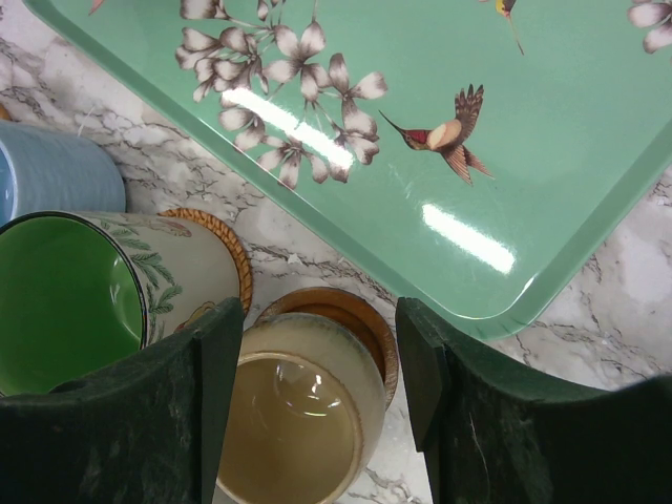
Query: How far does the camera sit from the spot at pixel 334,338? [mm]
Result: 222 mm.
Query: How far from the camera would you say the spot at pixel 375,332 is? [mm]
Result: 281 mm.
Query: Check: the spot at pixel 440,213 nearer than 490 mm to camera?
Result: Yes.
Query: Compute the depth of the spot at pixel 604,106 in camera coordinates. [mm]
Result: 256 mm.
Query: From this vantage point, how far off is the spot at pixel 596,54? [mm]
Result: 255 mm.
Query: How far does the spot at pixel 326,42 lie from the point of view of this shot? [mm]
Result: 279 mm.
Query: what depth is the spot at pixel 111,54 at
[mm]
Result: 304 mm.
